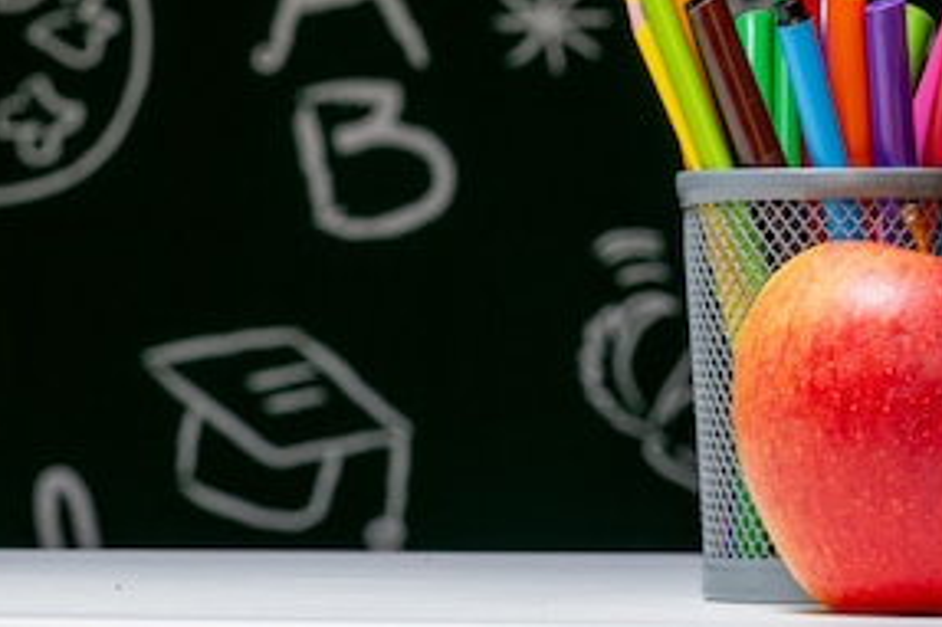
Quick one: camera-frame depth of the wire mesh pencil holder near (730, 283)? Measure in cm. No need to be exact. 106 centimetres
